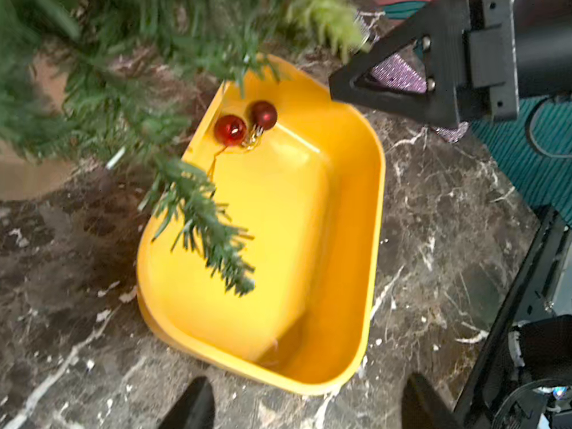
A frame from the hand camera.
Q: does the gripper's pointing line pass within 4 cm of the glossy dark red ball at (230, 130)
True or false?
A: False.
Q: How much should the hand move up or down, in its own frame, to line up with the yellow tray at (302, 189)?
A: 9.7 cm down.
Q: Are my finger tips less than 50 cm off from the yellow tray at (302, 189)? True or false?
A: True.
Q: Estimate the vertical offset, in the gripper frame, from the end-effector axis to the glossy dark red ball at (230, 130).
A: 3.4 cm down.
